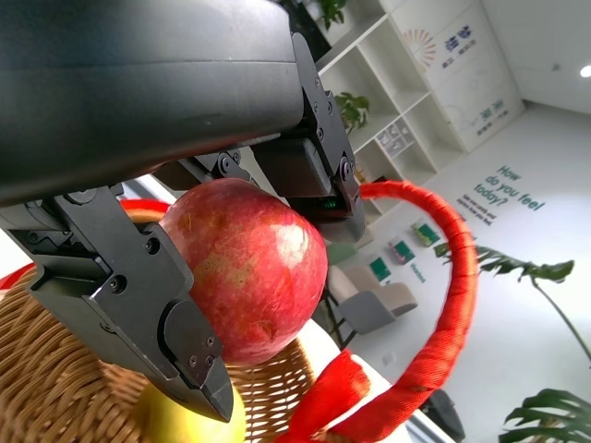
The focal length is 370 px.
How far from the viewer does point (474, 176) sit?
11.229 feet

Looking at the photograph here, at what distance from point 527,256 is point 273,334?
297.3cm

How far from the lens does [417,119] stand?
3740mm

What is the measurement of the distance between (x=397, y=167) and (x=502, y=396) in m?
2.442

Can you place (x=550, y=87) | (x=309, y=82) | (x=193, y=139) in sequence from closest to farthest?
(x=193, y=139)
(x=309, y=82)
(x=550, y=87)

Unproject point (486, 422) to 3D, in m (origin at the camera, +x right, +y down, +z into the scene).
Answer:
(1.092, 1.183, 2.130)

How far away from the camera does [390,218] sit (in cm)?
385.3

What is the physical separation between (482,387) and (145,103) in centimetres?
270.3

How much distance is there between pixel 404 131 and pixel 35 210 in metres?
3.972

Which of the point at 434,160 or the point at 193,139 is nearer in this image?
the point at 193,139

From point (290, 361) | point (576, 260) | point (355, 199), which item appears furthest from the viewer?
point (576, 260)

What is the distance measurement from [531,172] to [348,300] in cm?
189.1

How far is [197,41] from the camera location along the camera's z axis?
0.064 metres

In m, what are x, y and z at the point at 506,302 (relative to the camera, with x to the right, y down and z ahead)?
(1.412, 0.554, 2.490)

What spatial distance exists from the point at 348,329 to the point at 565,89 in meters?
2.648

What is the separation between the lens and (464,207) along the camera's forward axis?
3.271 meters

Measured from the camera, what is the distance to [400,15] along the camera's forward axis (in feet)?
9.969

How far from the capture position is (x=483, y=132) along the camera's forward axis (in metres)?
3.633

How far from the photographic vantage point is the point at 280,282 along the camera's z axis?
0.119 m

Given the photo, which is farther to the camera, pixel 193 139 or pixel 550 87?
pixel 550 87

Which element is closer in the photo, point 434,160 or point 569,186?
point 569,186

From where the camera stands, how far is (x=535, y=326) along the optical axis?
2.283 m

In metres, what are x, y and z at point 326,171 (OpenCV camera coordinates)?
(0.010, -0.019, 0.140)
